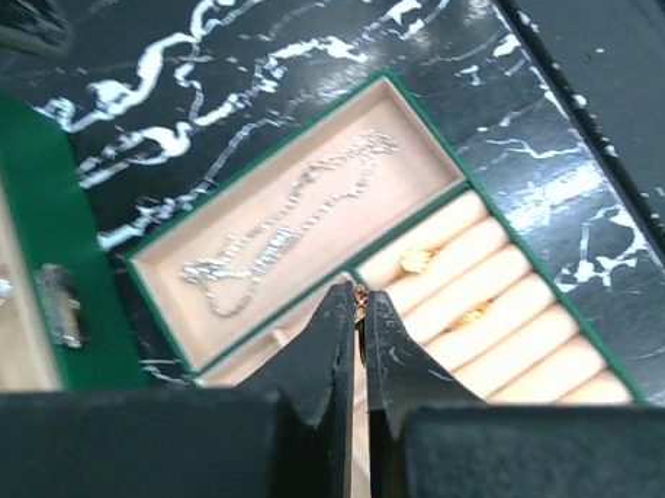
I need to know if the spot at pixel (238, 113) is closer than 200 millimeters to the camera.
nope

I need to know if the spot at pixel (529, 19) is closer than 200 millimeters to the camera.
nope

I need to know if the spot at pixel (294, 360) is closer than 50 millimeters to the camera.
nope

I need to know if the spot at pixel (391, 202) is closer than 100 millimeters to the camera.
nope

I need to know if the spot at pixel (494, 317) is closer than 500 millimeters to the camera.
yep

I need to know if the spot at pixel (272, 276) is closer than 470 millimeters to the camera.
yep

